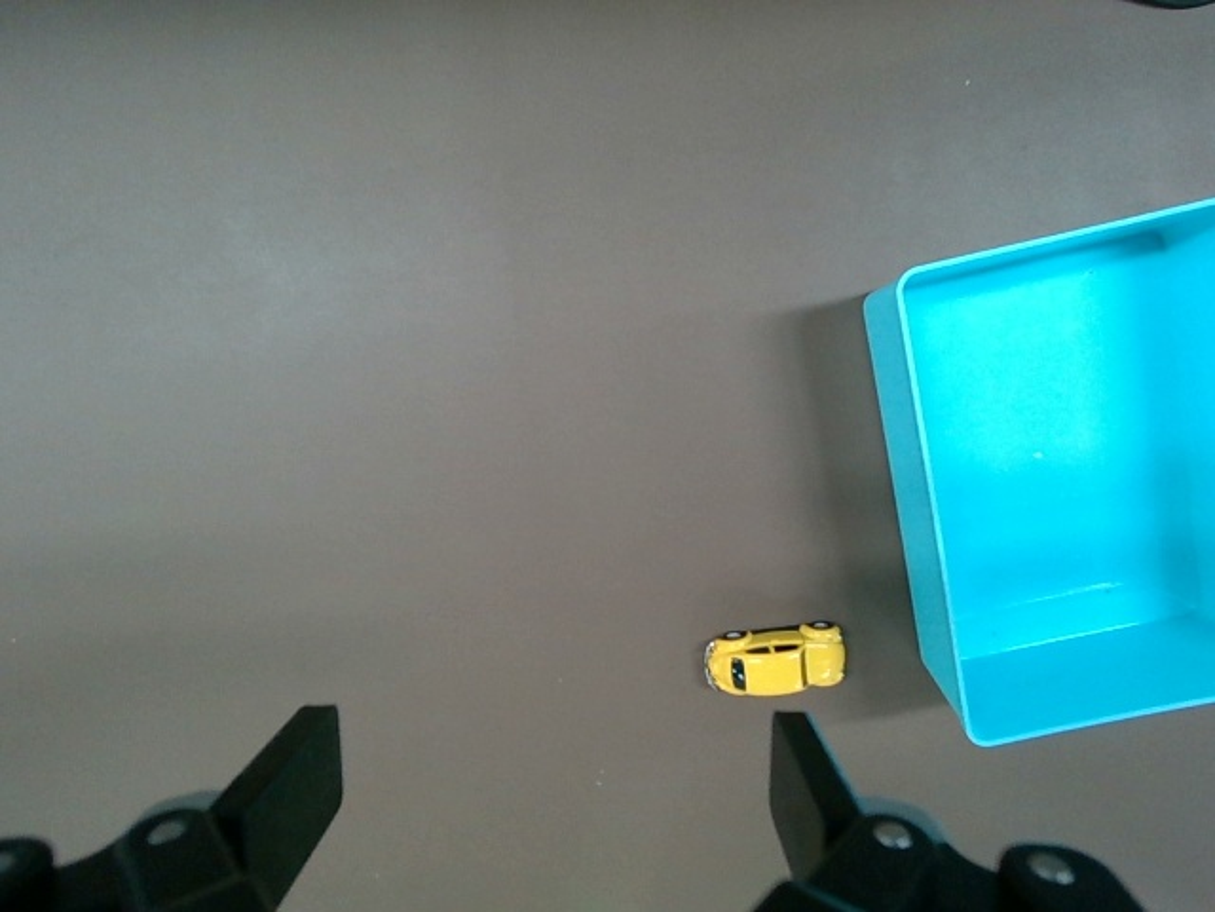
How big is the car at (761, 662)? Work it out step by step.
True span ≈ 10.8 cm
Endpoints: (704, 669), (844, 653)
Span in pixels = √((844 - 704)² + (669 - 653)²) = 141 px
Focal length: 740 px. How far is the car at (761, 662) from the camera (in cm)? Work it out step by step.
Distance from the camera = focal length · true span / span in pixels = 740 · 10.8 / 141 = 56.7 cm
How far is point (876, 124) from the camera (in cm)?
52.6
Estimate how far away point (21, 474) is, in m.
0.580
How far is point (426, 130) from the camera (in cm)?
53.3
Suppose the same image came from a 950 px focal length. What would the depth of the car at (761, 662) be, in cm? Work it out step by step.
Distance from the camera = focal length · true span / span in pixels = 950 · 10.8 / 141 = 72.8 cm
